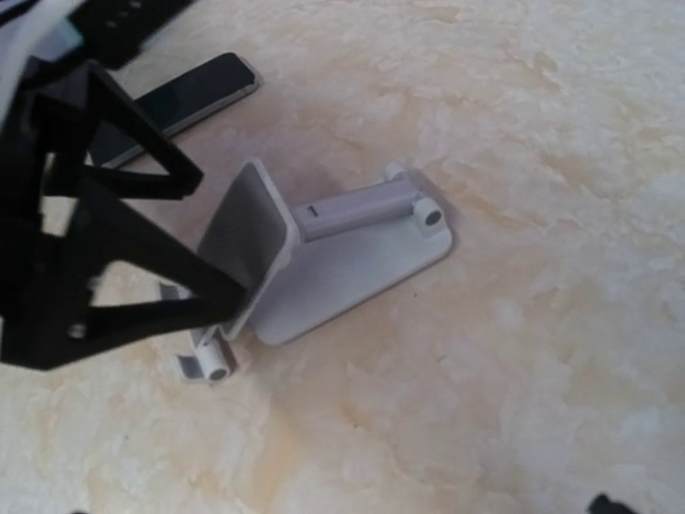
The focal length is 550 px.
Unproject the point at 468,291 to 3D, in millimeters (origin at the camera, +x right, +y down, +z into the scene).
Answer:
(63, 16, 258)

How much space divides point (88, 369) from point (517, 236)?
0.802 ft

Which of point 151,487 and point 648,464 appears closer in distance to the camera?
point 648,464

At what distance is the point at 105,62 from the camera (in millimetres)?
162

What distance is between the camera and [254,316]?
0.280 meters

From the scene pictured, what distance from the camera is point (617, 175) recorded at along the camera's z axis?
0.911 ft

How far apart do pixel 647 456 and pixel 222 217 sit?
21.8cm

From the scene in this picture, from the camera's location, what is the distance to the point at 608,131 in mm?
298

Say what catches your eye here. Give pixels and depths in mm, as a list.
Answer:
- slim black smartphone [182, 102]: 420 mm

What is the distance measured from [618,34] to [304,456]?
35.2cm

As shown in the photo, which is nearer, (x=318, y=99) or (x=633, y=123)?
(x=633, y=123)

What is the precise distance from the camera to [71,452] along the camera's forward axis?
10.13 inches

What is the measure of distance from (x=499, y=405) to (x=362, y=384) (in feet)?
0.201

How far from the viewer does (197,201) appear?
0.352m

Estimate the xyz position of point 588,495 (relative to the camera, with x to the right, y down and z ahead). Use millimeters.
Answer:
(96, 91, 188)

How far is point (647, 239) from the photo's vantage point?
24.9cm

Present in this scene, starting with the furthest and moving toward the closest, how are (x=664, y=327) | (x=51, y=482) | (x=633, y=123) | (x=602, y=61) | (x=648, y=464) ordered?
(x=602, y=61) > (x=633, y=123) > (x=51, y=482) > (x=664, y=327) > (x=648, y=464)

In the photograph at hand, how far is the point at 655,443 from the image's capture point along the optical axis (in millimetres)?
192
